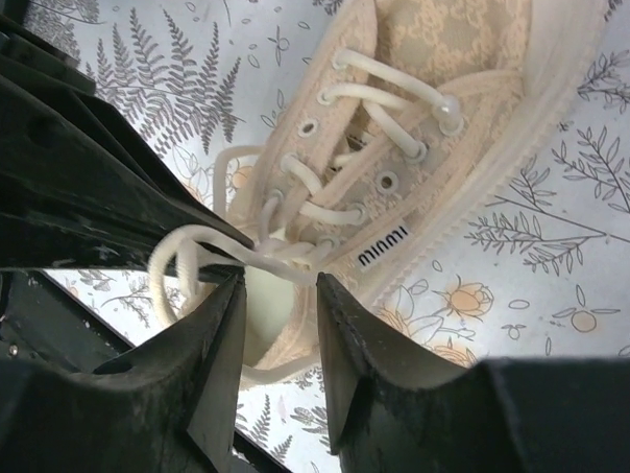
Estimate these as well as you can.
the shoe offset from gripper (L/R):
69 mm right.
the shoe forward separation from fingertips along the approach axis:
84 mm.
